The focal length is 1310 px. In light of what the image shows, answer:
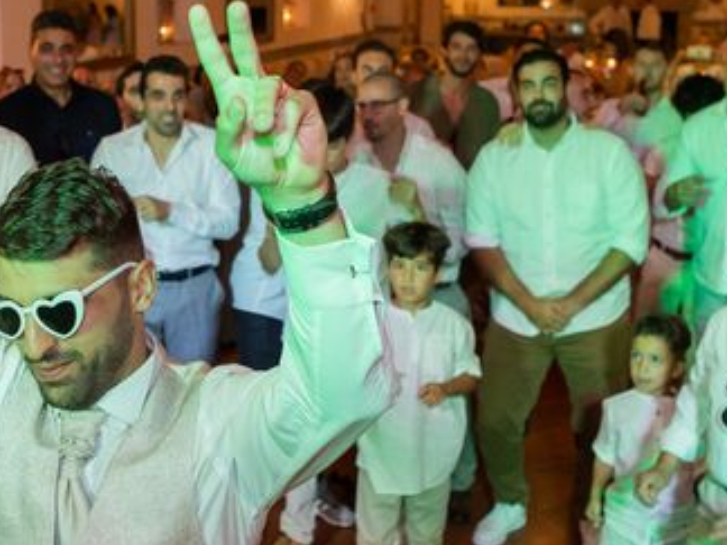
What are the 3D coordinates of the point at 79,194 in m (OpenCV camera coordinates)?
(-0.36, -0.10, 1.65)

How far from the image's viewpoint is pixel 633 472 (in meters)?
3.87

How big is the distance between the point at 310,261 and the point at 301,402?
0.20m

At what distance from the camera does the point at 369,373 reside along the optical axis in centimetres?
150

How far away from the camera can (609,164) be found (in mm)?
4409

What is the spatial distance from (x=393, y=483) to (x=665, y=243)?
2516mm

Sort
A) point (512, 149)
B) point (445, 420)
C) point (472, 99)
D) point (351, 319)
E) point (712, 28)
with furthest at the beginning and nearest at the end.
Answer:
point (712, 28) > point (472, 99) > point (512, 149) > point (445, 420) > point (351, 319)

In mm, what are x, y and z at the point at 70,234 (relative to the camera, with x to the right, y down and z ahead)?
(-366, -48, 1621)

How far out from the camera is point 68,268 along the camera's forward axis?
162cm

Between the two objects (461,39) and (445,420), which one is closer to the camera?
(445,420)

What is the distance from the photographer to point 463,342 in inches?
150

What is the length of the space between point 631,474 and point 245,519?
233 centimetres

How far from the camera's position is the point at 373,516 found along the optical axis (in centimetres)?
374

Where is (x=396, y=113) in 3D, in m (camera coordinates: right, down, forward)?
(0.12, -0.59, 4.85)

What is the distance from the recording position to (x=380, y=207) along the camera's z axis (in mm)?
4434

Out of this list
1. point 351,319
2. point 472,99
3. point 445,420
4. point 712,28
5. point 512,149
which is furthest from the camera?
point 712,28

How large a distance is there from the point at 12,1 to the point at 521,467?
5.28m

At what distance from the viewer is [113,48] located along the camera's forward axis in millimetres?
10053

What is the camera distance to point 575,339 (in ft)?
14.9

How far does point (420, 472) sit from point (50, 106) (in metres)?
2.47

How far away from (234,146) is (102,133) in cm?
410

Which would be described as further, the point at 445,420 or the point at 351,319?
the point at 445,420

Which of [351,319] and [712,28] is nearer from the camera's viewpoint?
[351,319]
